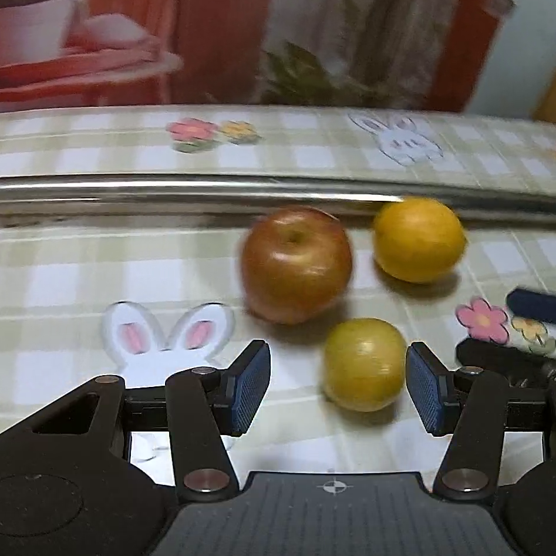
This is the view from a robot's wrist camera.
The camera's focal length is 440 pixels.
Input: If the yellow lemon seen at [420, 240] were pushed to the left in the image, would it end up nearer the photo's centre? Answer in JSON.
Output: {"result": "yes"}
Input: Moving from the yellow lemon to the red apple, does the horizontal pixel coordinate increase? Answer in JSON.
Output: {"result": "no"}
